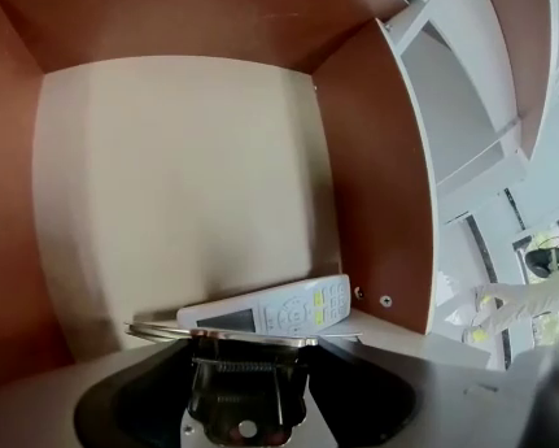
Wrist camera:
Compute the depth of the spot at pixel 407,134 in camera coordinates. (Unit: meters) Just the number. 0.145
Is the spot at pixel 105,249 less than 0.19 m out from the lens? Yep.
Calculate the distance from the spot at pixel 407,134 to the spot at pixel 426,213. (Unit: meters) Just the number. 0.064
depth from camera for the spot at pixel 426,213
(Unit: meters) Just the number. 0.142
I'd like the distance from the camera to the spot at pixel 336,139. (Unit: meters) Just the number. 0.201
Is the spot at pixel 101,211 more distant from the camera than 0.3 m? Nope.
